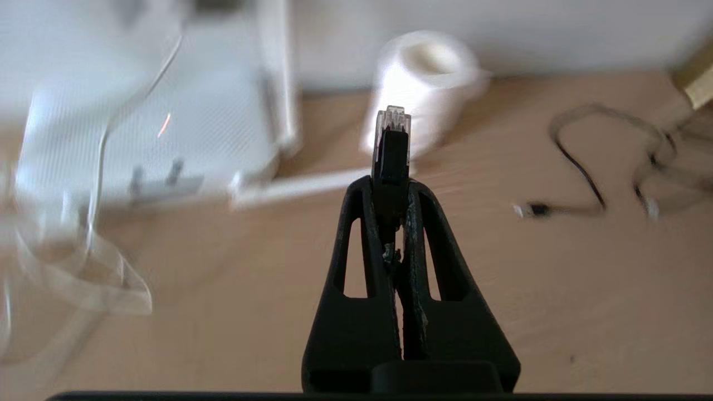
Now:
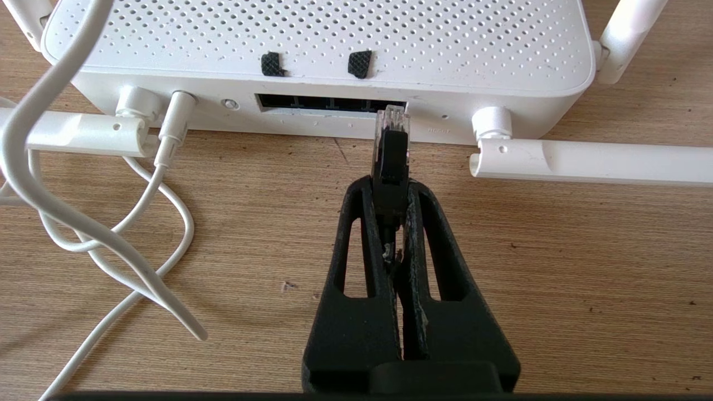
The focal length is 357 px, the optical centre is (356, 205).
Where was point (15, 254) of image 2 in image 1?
[52, 318]
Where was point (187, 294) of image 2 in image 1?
[148, 311]
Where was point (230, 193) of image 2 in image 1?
[158, 262]
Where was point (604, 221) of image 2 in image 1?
[328, 233]
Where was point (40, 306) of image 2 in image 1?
[74, 336]
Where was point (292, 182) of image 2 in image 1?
[188, 250]
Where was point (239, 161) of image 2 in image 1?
[159, 246]
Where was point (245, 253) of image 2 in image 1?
[172, 286]
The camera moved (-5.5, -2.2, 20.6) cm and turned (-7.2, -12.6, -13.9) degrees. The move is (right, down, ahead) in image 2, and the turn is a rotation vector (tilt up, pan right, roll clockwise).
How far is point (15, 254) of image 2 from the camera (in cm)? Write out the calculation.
Same point in image 1: (52, 318)
Lens distortion: too large to triangulate
Depth ≈ 14.5 cm
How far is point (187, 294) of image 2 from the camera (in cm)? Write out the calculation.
Same point in image 1: (148, 311)
Lens distortion: small
Corrected for the turn = (148, 311) rotated by (7.2, 12.6, 13.9) degrees = (233, 219)
Shift in y = 219 - 294 = -75 px
Pixels from centre = 219 - 205 = 14 px
Depth = (focal length × move down - pixels from centre × move ahead) / shift = (357 × (-2.2) - 14 × 20.6) / (-75) = (-785.4 - 288.4) / (-75) = -1073.8 / (-75) = 14.3 cm
